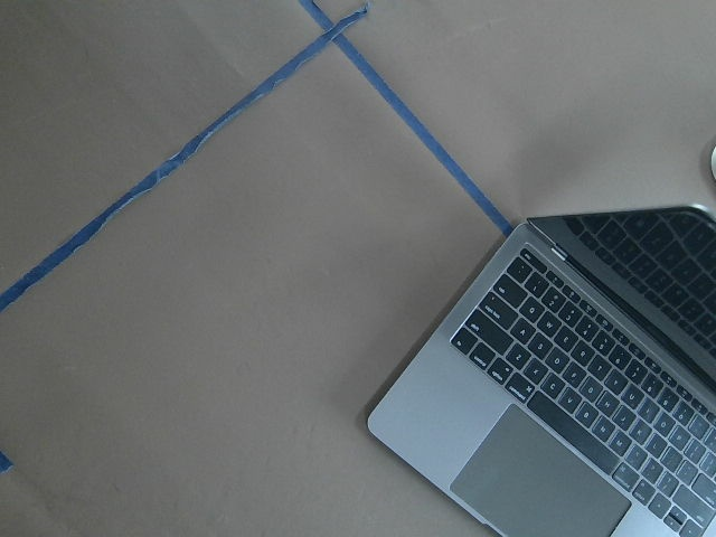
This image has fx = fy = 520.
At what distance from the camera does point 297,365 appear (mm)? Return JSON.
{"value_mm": 400}

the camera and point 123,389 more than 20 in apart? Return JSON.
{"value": false}

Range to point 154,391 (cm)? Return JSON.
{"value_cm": 38}

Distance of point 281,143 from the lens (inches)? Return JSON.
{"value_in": 16}

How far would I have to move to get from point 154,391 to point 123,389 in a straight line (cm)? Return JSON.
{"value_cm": 2}

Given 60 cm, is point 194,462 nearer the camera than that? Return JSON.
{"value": true}

